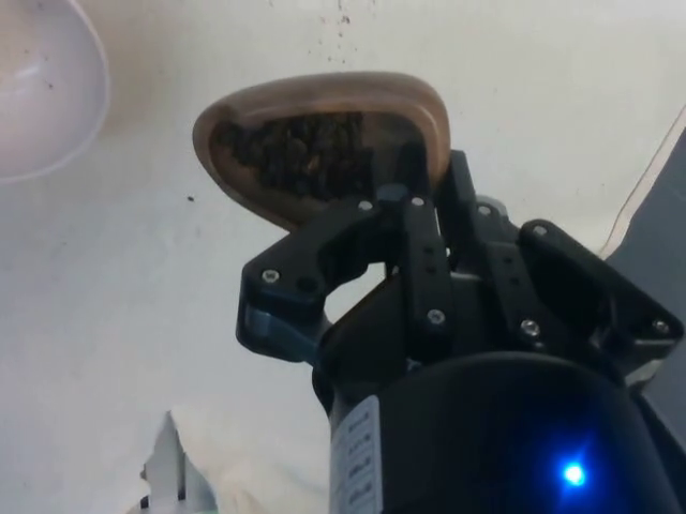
### What's the camera depth reading for the point at (x=527, y=107)? No need to be exact. Use a full sentence.
In this image, the depth of the point at (x=527, y=107) is roughly 50 cm.

### Tell me the distance from the viewpoint to the point at (x=8, y=300). No need to be exact. Use a full sentence.
The range from the camera to the point at (x=8, y=300) is 47 cm.

### Find the distance between the point at (x=45, y=300) and the camera. No need to be exact. Use a full sentence.
The estimated depth of the point at (x=45, y=300) from the camera is 48 cm.

### I want the one farther from the camera, the point at (x=333, y=17) or the point at (x=575, y=38). Use a full sentence.
Of the point at (x=333, y=17) and the point at (x=575, y=38), the one sitting further away is the point at (x=575, y=38).

### From the camera's point of view, how much farther is the point at (x=203, y=481) than the point at (x=233, y=339)? No need to be exact. Use a full sentence.
Relative to the point at (x=233, y=339), the point at (x=203, y=481) is further back by 15 cm.

